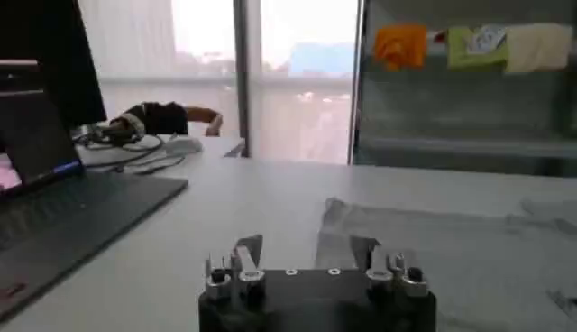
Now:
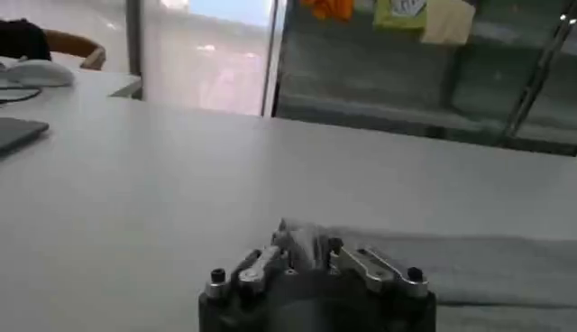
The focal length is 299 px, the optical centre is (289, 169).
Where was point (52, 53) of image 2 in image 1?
[188, 123]
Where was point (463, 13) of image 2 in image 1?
[557, 36]
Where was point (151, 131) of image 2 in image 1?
[248, 181]
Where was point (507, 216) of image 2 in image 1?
[559, 250]
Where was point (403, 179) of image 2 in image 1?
[451, 215]
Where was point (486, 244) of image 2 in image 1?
[514, 272]
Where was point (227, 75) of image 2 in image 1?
[318, 124]
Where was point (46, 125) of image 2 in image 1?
[186, 182]
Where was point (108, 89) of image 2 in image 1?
[223, 152]
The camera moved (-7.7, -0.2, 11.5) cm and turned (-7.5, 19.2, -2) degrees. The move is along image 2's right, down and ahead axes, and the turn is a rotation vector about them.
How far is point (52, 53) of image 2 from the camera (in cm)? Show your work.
Match in image 1: (188, 123)
Lens distortion: small
Without the rotation = (188, 123) rotated by (7.5, -19.2, 2) degrees = (53, 61)
Shift in y = 61 - 53 = 8 px, too small to triangulate
Estimated depth ~ 143.3 cm
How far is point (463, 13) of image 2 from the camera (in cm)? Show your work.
Match in image 1: (557, 36)
Lens distortion: small
Without the rotation = (557, 36) rotated by (7.5, -19.2, 2) degrees = (427, 26)
Shift in x = 427 - 463 = -36 px
Pixels from centre = 427 - 289 = 138 px
Depth = (focal length * move right - pixels from centre * move ahead) / shift = (299 * (-7.7) - 138 * 11.5) / (-36) = (-2302.3 - 1587) / (-36) = -3889.3 / (-36) = 108.0 cm
